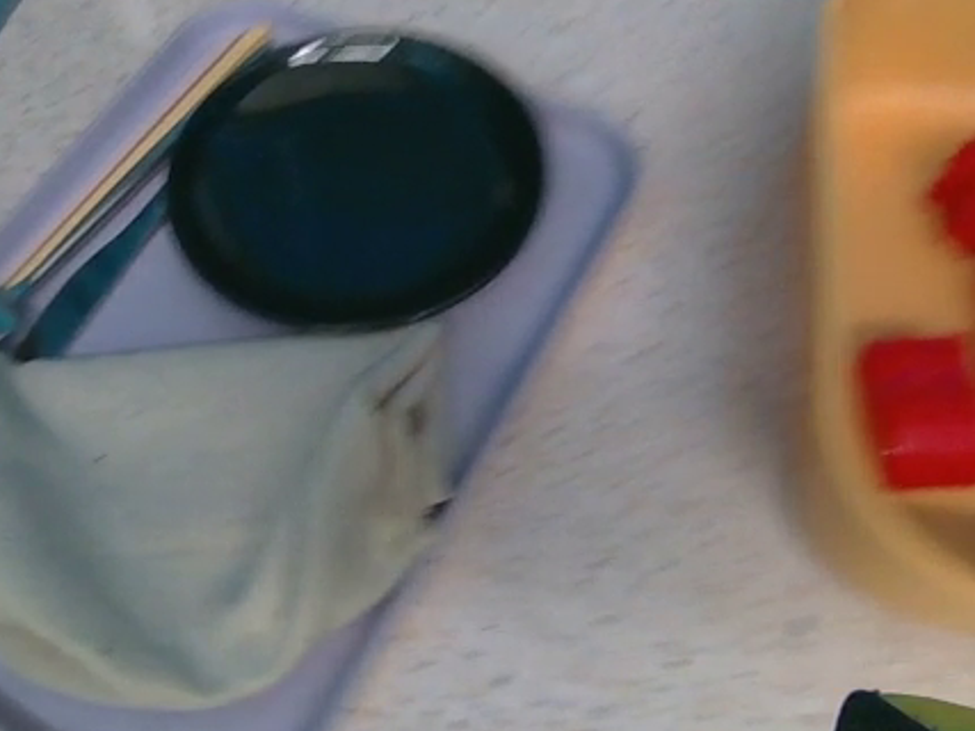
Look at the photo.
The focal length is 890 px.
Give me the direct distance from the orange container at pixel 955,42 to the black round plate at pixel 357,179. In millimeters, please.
238 mm.

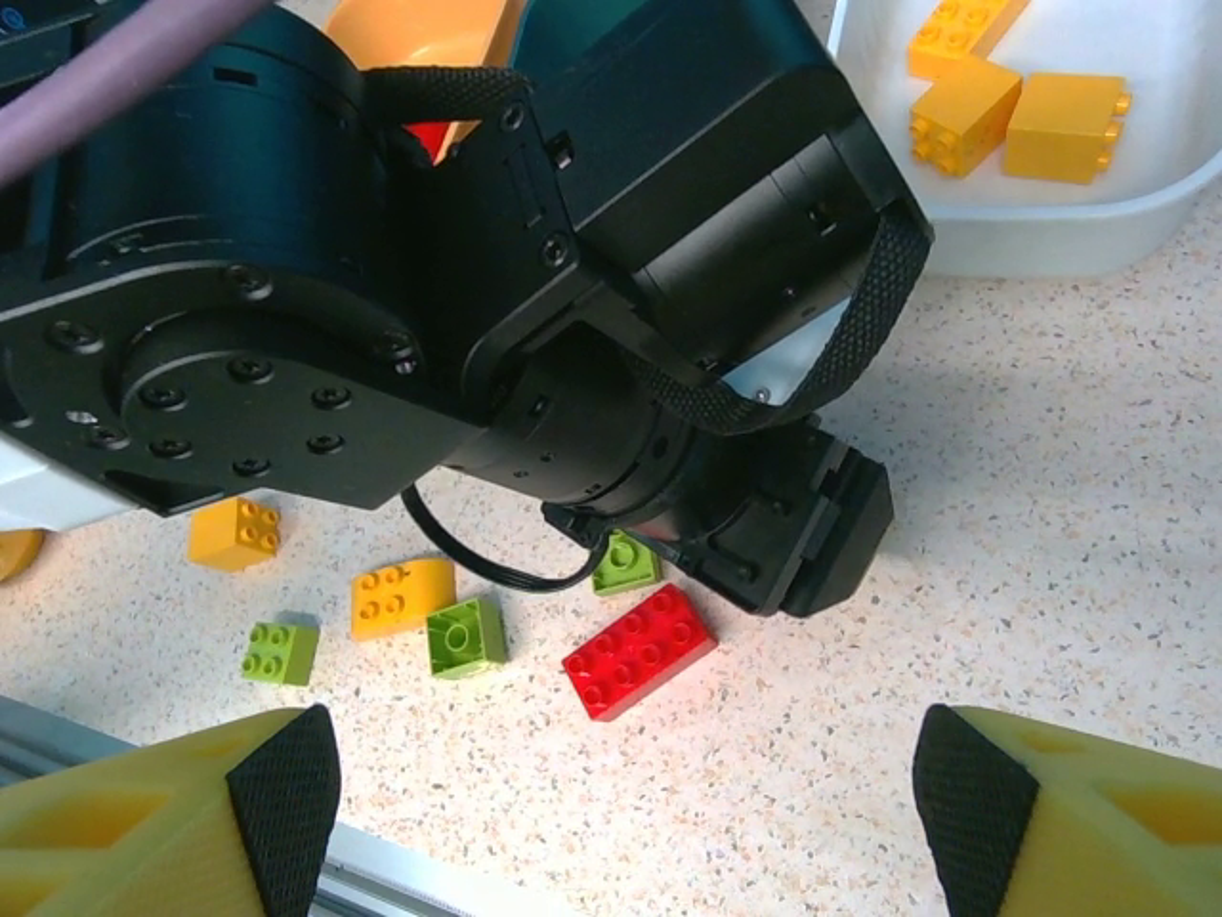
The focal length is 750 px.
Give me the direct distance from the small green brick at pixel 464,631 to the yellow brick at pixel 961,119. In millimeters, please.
338 mm.

